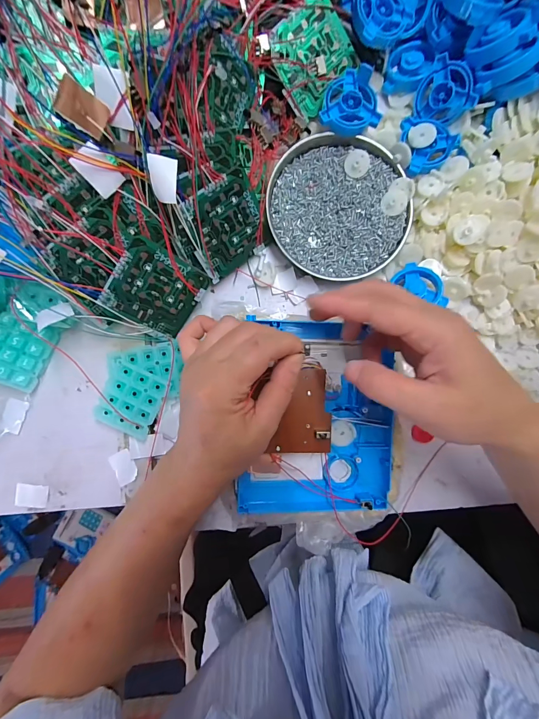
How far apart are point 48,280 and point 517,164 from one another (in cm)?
41.2

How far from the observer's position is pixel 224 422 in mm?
208

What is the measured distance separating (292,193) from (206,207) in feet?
0.317

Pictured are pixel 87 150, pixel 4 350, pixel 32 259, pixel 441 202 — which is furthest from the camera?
pixel 441 202

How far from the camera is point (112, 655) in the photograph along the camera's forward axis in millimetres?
244

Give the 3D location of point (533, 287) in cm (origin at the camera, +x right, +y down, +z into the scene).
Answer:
(25.9, -7.0, 31.9)

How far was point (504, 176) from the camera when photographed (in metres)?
0.296

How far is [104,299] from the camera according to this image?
269 mm

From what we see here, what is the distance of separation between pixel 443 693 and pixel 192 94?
1.335 ft

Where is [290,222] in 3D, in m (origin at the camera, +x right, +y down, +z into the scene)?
(0.021, -0.134, 0.319)

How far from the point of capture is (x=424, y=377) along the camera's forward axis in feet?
0.641

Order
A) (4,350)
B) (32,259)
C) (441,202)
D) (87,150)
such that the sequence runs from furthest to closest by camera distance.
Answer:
(441,202), (4,350), (32,259), (87,150)

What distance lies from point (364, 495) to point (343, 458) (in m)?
0.038

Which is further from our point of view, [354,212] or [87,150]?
[354,212]

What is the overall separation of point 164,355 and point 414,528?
1.099 feet

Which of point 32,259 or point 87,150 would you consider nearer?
point 87,150

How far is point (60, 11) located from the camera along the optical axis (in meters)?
0.225

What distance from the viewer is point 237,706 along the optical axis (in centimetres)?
19.1

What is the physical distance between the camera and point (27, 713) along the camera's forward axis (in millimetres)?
206

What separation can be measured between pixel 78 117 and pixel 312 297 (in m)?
0.185

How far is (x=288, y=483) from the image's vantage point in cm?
29.0

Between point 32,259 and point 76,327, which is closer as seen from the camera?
point 32,259

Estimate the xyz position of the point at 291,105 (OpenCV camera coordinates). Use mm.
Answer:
(21, -239, 307)
